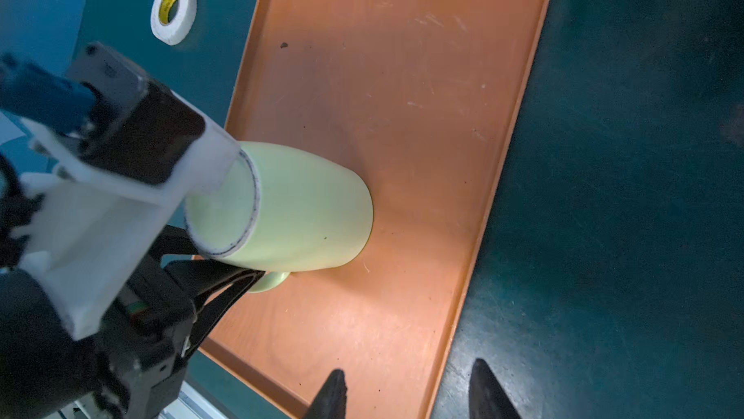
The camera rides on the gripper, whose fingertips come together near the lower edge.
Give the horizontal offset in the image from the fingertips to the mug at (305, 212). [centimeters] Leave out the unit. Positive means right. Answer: -5.4
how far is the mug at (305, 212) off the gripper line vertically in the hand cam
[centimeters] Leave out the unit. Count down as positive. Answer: -2.2
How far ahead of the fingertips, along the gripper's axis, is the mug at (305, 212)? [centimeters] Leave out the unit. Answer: 8.9
